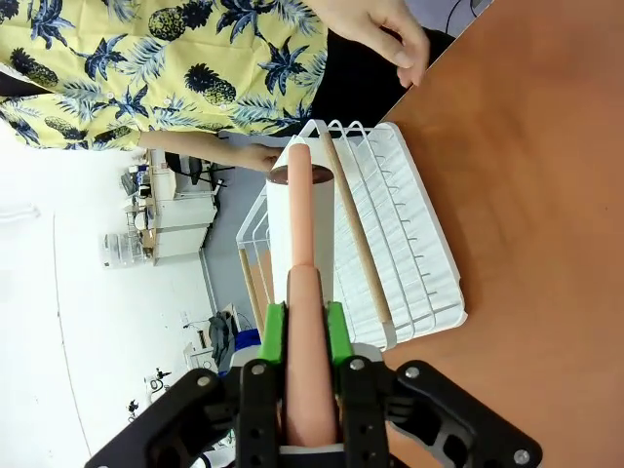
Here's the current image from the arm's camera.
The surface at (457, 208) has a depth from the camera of 42 cm.
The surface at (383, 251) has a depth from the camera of 55 cm.
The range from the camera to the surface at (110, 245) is 478 cm.
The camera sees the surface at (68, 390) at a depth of 394 cm.
